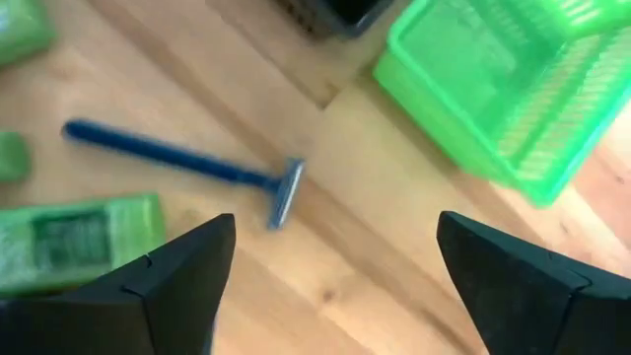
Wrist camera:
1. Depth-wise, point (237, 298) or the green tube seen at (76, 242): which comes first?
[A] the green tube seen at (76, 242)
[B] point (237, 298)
A
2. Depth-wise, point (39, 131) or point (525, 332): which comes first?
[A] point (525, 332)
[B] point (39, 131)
A
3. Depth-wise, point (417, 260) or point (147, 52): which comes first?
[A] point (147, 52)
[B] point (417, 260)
A
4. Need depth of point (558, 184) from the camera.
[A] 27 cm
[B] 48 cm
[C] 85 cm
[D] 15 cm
D
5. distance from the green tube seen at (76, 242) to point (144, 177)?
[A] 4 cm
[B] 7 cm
A
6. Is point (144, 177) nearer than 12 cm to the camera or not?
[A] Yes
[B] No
B
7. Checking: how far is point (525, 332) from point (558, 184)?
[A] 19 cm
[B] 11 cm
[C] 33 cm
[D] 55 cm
B
